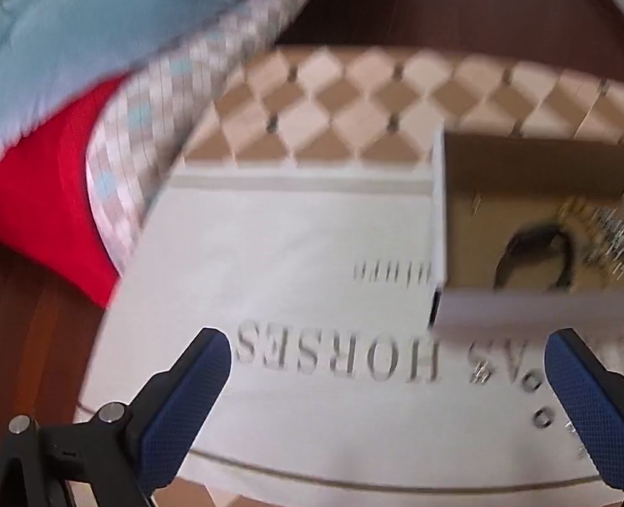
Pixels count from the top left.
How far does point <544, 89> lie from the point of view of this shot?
Estimated at 332mm.
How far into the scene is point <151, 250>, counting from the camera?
Roughly 332mm from the viewpoint.
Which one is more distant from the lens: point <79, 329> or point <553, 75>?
That would be point <79, 329>.
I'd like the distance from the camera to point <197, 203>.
Roughly 346mm from the viewpoint.
